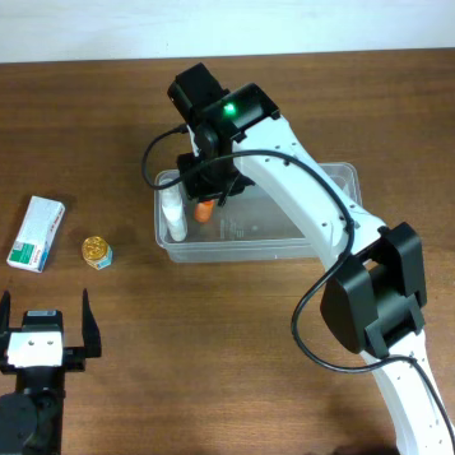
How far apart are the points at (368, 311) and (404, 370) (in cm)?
10.4
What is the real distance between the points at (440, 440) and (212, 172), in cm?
41.7
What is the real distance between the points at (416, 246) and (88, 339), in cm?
41.1
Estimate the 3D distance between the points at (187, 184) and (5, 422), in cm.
36.7
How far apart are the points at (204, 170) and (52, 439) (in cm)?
37.4
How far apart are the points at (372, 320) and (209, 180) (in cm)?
31.0
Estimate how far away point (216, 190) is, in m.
0.792
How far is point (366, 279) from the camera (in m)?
0.529
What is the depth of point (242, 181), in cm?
80.3
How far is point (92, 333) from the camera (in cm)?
71.4
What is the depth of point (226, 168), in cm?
72.9
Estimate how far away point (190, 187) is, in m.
0.786
